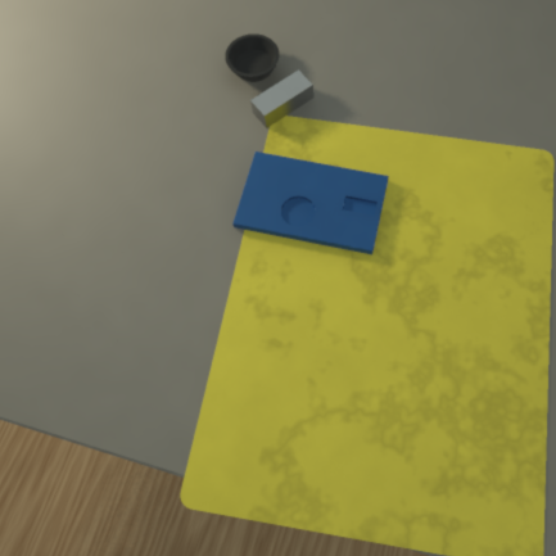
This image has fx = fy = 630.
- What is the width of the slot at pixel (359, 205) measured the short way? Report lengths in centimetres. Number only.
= 1.5
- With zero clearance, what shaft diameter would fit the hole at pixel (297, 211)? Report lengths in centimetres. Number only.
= 3.1
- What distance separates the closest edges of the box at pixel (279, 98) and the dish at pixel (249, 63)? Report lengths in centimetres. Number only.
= 2.0
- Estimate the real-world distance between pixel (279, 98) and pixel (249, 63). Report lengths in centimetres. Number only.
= 6.8
